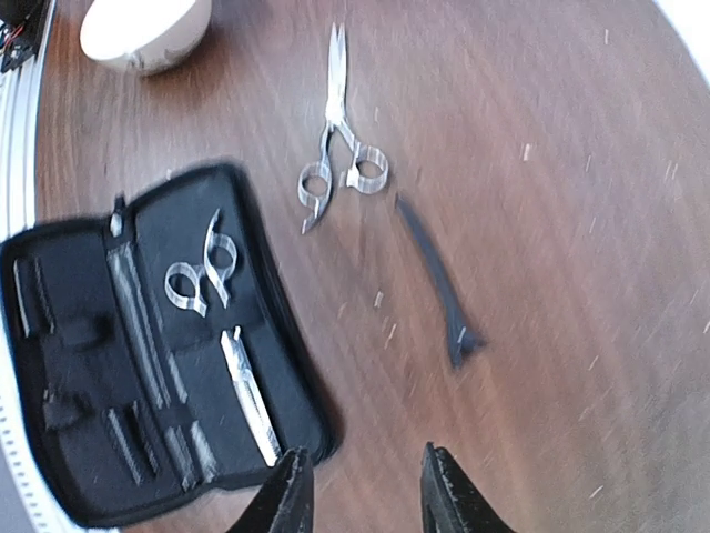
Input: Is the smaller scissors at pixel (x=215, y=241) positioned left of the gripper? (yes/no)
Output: Yes
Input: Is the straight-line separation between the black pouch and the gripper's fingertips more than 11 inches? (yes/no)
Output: No
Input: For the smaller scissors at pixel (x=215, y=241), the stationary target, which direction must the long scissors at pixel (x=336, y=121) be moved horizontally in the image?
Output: Left
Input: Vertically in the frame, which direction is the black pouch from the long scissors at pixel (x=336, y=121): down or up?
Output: Down
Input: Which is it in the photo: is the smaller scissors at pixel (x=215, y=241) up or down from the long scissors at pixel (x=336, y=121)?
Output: Down
